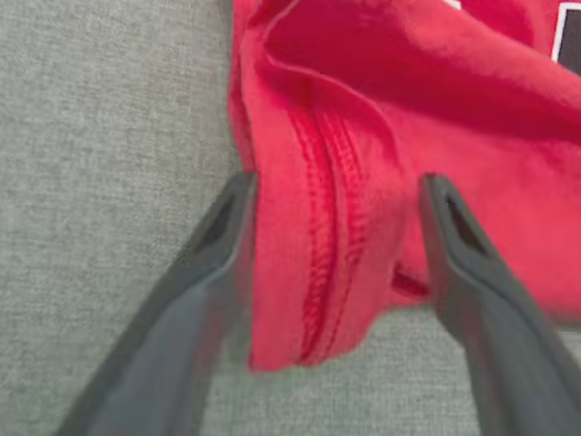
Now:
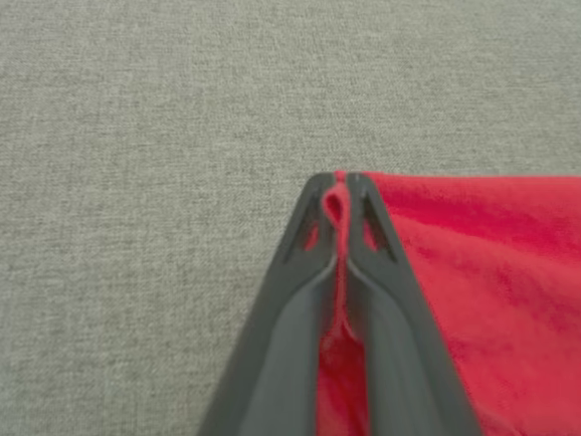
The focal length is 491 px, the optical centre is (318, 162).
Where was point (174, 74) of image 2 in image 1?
out of view
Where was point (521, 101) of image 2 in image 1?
out of view
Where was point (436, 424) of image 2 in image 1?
on the gripper
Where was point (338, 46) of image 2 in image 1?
out of view
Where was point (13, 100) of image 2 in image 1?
out of view
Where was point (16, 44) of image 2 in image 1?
out of view
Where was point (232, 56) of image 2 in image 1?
out of view
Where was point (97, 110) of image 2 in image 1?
out of view
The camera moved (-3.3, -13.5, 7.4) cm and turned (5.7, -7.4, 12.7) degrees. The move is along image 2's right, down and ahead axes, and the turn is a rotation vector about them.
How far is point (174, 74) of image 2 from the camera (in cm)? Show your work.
Same point in image 1: out of view, so can't triangulate
Depth: about 18.5 cm
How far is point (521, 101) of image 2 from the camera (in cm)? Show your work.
Same point in image 1: out of view, so can't triangulate
Depth: about 20.2 cm
